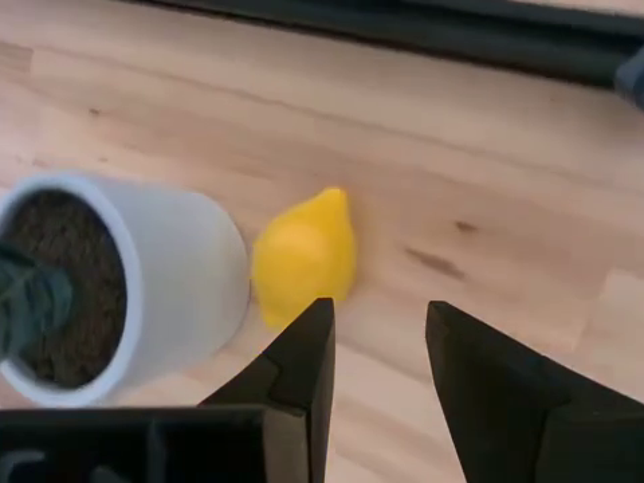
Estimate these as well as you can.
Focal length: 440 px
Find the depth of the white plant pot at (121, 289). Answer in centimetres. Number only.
16.6
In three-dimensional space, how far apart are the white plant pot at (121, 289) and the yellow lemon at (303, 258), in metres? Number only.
0.071
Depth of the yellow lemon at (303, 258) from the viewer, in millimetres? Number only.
179
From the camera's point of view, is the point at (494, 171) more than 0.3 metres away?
No
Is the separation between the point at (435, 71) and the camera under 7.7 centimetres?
No
